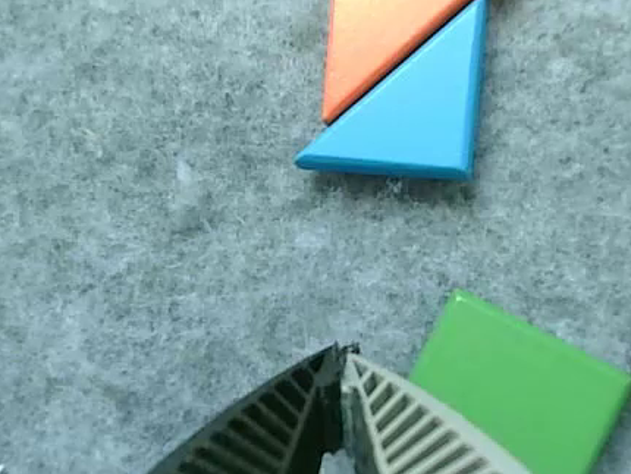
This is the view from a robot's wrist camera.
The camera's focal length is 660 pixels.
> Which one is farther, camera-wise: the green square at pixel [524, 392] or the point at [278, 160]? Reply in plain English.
That would be the point at [278, 160].
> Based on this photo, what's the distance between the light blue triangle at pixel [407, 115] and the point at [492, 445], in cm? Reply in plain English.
Close to 6.3 centimeters.
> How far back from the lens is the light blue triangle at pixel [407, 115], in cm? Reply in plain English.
It's 12.6 centimeters away.
